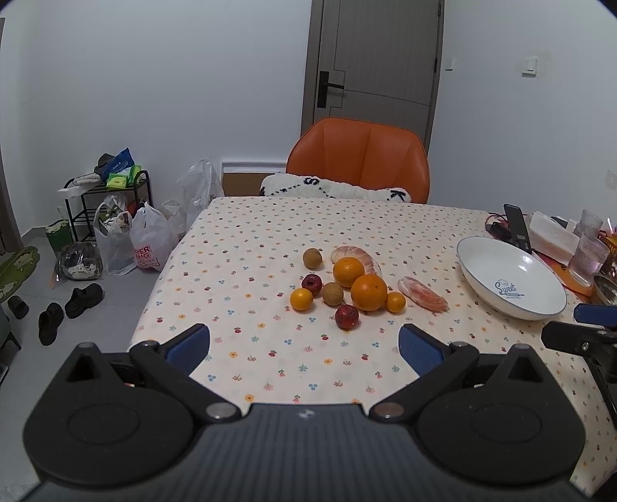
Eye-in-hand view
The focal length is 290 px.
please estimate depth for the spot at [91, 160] Measured from the camera, the spot at [91, 160] is 151.6 cm away.
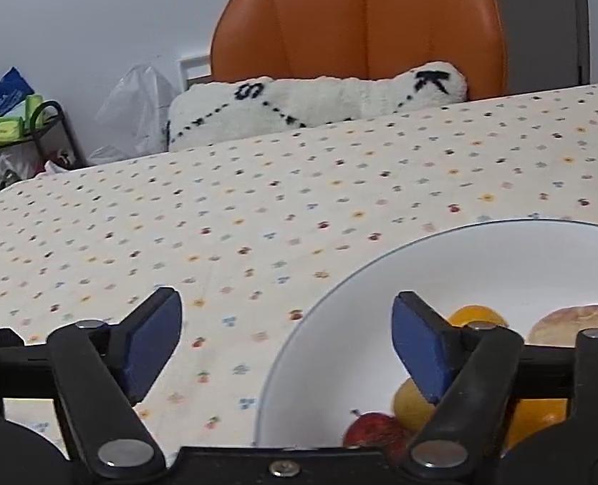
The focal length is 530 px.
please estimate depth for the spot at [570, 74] Measured from the camera, the spot at [570, 74] is 160.3 cm away.
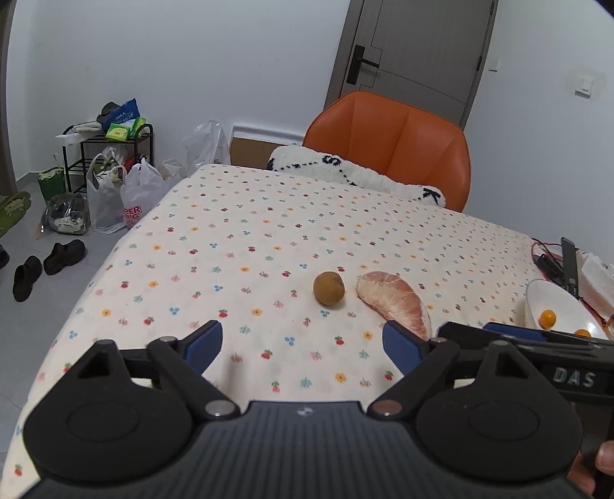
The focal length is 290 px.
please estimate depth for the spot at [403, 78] Measured from the camera, the spot at [403, 78] is 132.9 cm away.
